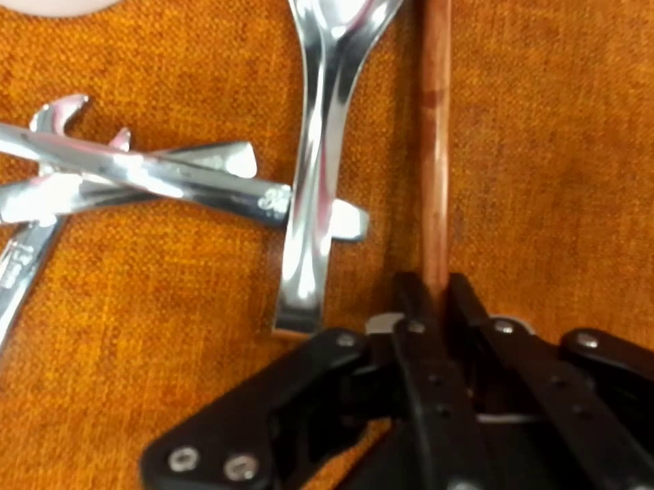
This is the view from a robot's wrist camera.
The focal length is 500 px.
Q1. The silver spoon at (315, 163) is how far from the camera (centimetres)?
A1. 16.0 centimetres

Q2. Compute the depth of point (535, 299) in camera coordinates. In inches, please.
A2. 7.0 inches

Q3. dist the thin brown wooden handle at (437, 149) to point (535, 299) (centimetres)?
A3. 6.8 centimetres

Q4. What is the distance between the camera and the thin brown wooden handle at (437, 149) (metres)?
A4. 0.158 metres

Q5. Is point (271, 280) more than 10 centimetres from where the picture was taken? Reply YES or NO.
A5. YES

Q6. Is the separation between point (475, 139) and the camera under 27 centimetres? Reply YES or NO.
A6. YES

